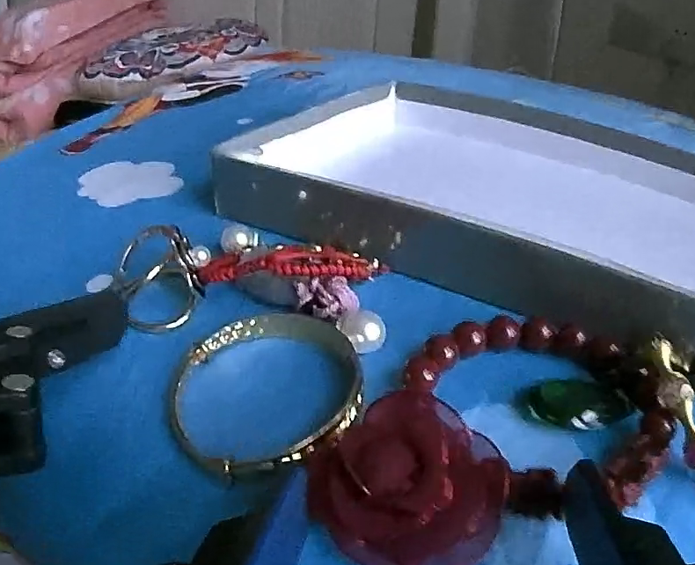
1. Relative to the camera, is the spot at pixel 453,217 nearer than the spot at pixel 49,111? Answer yes or no.
yes
2. Given the spot at pixel 608,362 and the spot at pixel 674,481, return the one closer to the camera. Tell me briefly.
The spot at pixel 674,481, I think.
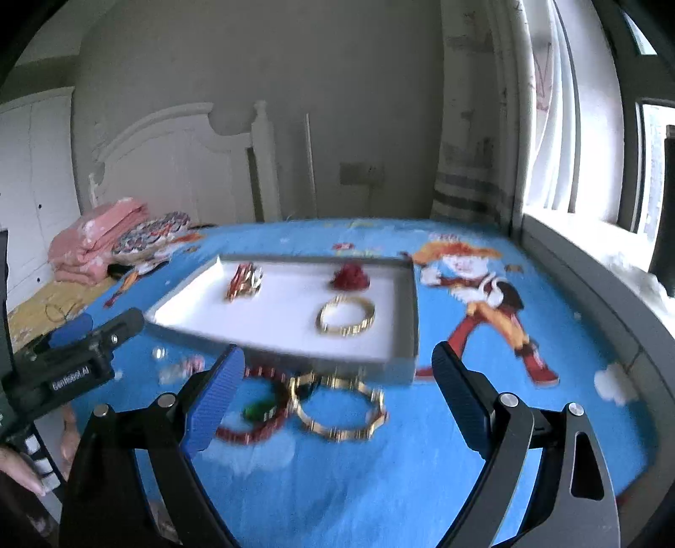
3. Relative to the camera, is the spot at pixel 277,338 nearer than the spot at pixel 209,154? Answer yes or no.
yes
4. Given the spot at pixel 493,205 and the spot at pixel 257,286, return the one closer to the camera. Tell me briefly.
The spot at pixel 257,286, I think.
